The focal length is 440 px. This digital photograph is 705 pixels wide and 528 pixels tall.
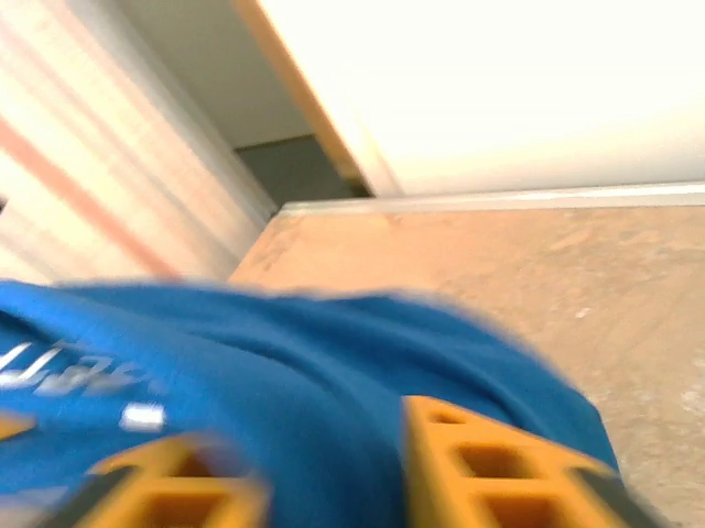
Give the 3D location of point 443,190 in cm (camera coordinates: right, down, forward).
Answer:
(16.9, -12.7, 78.3)

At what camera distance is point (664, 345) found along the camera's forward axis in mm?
395

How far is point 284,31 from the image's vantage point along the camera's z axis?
0.67 meters

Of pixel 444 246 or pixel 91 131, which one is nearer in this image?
pixel 444 246

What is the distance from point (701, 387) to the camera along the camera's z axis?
0.36 metres

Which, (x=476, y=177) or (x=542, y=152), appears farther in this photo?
(x=476, y=177)

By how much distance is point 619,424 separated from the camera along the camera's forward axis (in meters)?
0.37

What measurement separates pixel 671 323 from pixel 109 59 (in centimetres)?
86.9

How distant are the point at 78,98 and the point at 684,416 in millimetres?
878

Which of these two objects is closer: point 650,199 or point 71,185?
point 650,199

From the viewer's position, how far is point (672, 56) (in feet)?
1.51

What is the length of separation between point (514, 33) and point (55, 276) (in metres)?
0.75

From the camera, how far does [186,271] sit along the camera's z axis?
853mm

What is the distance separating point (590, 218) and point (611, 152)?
0.12 metres

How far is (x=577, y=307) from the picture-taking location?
1.510ft

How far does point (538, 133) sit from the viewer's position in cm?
60.3

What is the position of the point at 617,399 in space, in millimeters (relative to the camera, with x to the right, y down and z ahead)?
(239, 124, 384)
